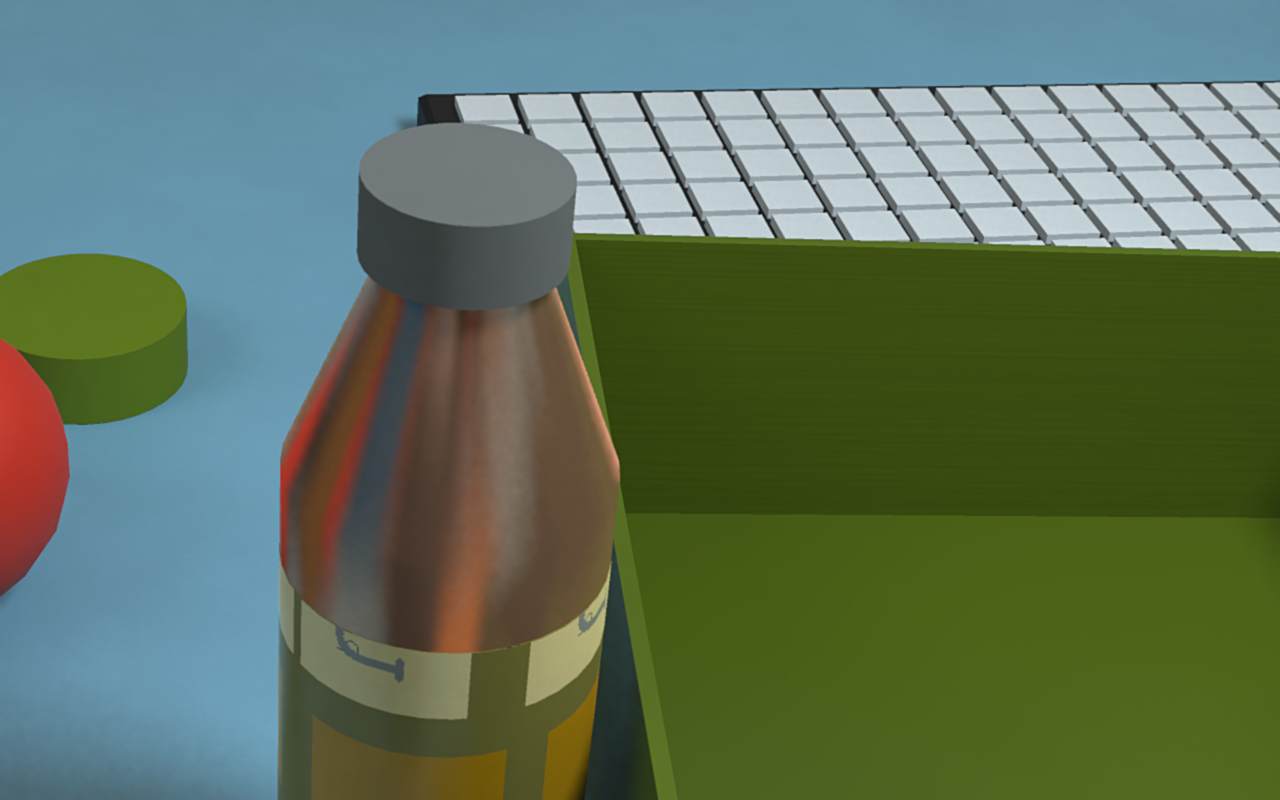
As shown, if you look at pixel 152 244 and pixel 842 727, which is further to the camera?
pixel 152 244

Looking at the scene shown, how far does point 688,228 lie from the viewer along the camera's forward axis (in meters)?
0.588

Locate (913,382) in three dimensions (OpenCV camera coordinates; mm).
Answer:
(62, -4, 490)

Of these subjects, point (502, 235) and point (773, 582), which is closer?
point (502, 235)

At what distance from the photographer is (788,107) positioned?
0.657 meters

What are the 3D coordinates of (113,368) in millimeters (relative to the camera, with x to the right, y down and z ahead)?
(-123, -7, 509)

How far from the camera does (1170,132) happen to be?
0.668 metres

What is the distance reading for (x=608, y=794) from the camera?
37.5 centimetres

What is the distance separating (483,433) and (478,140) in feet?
0.137

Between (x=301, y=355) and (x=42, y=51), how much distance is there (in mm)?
191

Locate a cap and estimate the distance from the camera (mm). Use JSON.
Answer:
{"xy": [98, 333], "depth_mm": 514}

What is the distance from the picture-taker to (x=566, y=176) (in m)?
0.301

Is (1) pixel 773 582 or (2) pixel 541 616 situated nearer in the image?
(2) pixel 541 616

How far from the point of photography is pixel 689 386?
1.587 feet

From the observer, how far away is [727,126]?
64.2 cm

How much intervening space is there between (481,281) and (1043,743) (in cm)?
20.9

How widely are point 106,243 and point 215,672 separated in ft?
0.585

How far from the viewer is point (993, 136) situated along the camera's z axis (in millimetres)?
654
